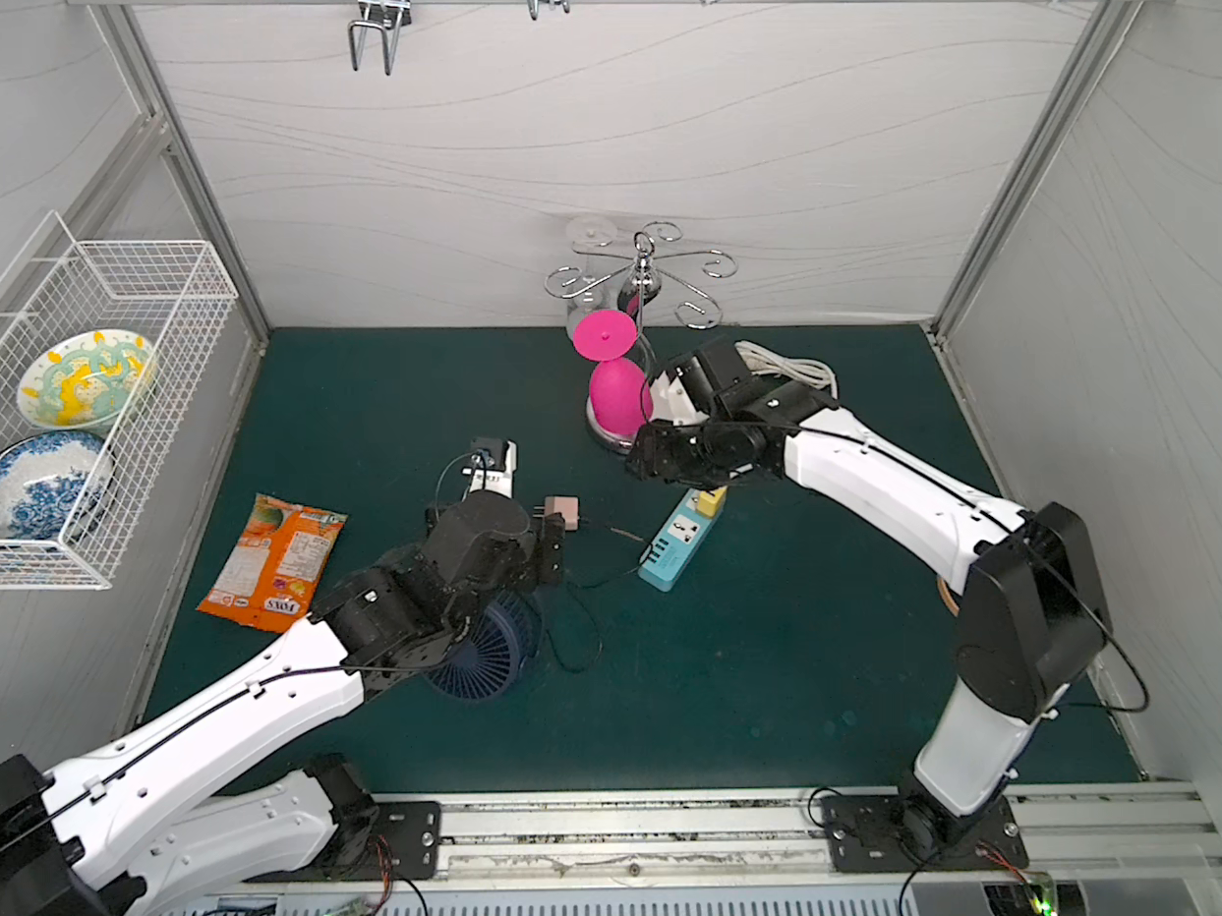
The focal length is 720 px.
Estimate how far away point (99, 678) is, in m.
0.844
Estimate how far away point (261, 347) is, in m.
1.252
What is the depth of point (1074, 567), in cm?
48.6
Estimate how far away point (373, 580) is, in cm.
54.7
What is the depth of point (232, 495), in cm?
102.3
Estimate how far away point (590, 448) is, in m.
1.097
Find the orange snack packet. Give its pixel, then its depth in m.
(279, 556), 0.935 m
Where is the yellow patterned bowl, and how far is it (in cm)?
(84, 380), 71.5 cm
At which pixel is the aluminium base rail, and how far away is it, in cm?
(491, 837), 76.4 cm
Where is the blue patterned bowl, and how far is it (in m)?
(38, 486), 0.642 m
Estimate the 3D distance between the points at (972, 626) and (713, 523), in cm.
49.6
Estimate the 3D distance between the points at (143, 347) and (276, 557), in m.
0.344
